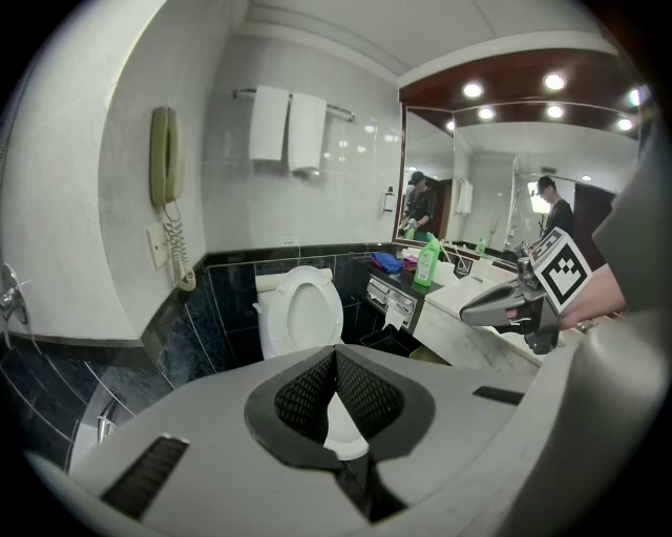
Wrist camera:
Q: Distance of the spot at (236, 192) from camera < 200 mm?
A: no
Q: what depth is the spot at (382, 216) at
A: Maybe 104.1 cm.
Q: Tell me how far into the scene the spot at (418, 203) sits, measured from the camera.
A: 108.7 cm from the camera.
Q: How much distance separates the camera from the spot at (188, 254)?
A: The camera is 42.7 cm from the spot at (188, 254).
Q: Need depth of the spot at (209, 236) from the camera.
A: Depth: 60.5 cm.
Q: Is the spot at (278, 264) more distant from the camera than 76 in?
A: no
